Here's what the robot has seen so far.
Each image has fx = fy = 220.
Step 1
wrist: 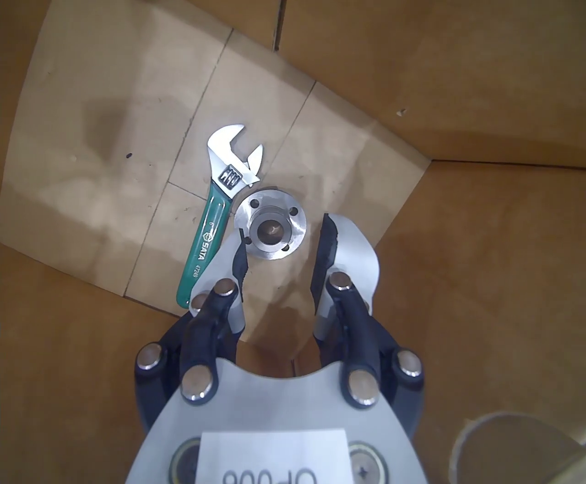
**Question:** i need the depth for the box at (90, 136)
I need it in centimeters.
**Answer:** ~14.6 cm

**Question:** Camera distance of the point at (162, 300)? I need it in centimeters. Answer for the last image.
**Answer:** ~19.2 cm

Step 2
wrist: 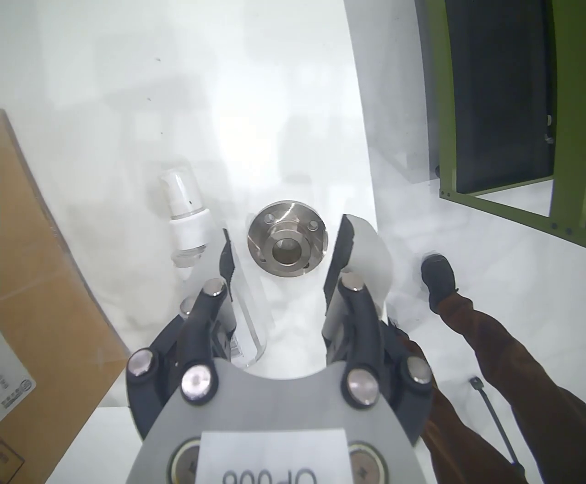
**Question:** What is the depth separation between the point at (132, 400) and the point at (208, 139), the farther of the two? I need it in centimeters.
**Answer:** ~8.3 cm

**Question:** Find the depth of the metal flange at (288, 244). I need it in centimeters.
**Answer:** ~14.2 cm

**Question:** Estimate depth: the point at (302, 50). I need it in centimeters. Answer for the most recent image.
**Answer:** ~12.1 cm

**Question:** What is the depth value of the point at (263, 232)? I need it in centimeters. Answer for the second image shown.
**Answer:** ~14.4 cm

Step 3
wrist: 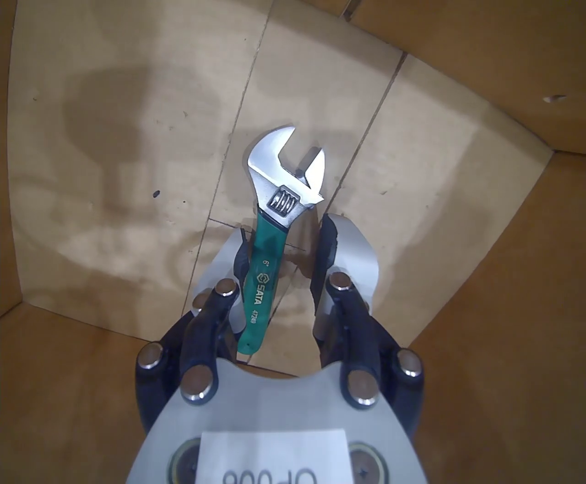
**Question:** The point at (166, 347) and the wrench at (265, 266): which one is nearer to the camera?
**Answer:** the point at (166, 347)

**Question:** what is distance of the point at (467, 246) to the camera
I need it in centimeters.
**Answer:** ~13.1 cm

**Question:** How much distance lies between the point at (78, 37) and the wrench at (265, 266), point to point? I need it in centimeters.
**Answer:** ~14.0 cm

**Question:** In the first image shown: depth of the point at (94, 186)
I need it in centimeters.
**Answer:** ~15.8 cm

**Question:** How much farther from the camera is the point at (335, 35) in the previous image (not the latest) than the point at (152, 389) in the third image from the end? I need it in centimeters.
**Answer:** 5.6 cm

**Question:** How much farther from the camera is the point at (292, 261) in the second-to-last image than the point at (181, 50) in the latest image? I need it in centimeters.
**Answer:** 5.5 cm

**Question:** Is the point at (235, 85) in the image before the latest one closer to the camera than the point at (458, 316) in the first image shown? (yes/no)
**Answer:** no

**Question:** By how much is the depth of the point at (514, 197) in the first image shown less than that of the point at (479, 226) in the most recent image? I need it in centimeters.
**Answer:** 2.5 cm

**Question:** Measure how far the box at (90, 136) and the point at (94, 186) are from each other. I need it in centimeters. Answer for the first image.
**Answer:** ~3.6 cm

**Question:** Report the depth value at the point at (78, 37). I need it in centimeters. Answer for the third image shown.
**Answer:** ~8.5 cm

